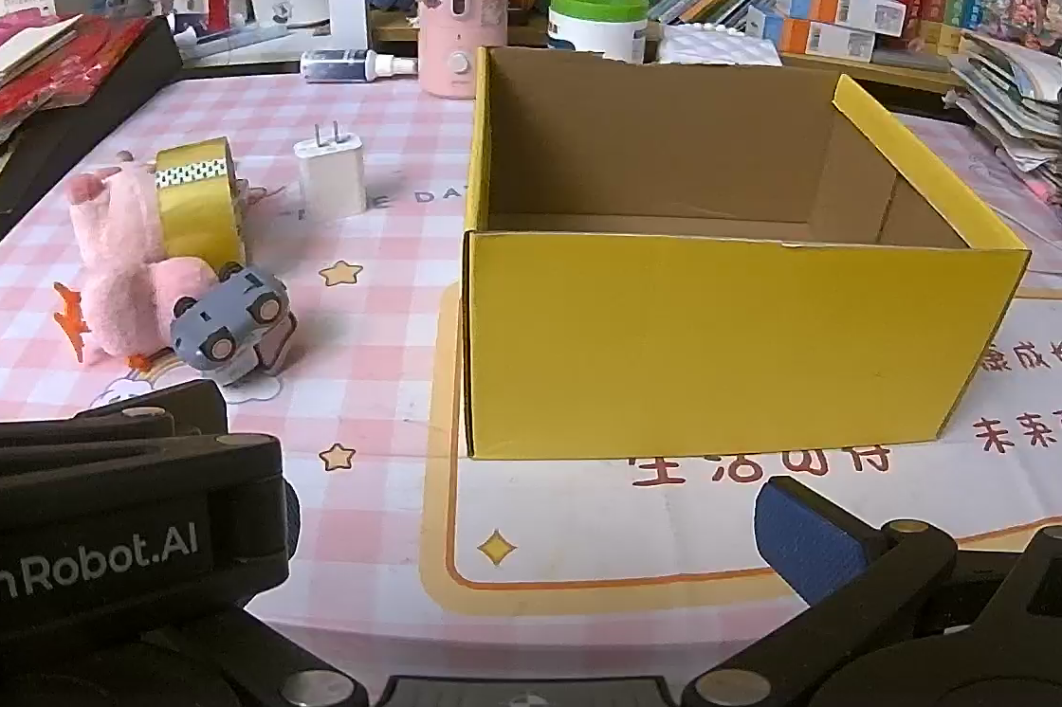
Of the yellow box seen at column 709, row 261 and the white charger, which is smaller once you account for perspective?
white charger
To reach the white charger, does the yellow box seen at column 709, row 261 need to go left or right, judging by the image?
left
Answer right or left: where is the yellow box seen at column 709, row 261 relative to the yellow tape roll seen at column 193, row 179 in the photo?
right
Is the yellow tape roll a place that the yellow box seen at column 709, row 261 reaches by moving closer to the camera or farther from the camera?
farther
So to get the white charger to the yellow box seen at column 709, row 261, are we moving it closer to the camera or farther from the camera?
closer
